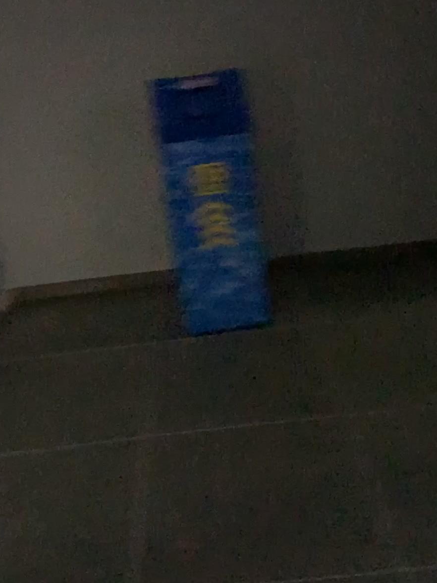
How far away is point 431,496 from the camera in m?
2.26

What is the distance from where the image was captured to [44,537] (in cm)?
226

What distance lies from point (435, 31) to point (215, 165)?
132 centimetres

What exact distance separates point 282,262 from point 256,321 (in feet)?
2.26

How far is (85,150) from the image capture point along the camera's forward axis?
3.77 metres

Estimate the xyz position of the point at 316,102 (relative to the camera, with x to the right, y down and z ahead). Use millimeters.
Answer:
(465, -898, 3736)

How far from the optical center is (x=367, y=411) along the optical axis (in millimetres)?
2690

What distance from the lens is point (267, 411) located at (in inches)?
109

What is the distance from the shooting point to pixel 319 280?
3.79 metres

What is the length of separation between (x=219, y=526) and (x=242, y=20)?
2.32m

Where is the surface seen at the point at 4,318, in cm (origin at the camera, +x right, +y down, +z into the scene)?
(-104, 13, 382)

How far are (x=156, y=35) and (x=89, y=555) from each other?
237 centimetres

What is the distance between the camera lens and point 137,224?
393cm

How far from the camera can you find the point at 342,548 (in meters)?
2.10

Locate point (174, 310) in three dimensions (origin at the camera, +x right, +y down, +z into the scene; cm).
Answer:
(-19, 8, 349)

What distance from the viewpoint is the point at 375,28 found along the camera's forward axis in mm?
3614
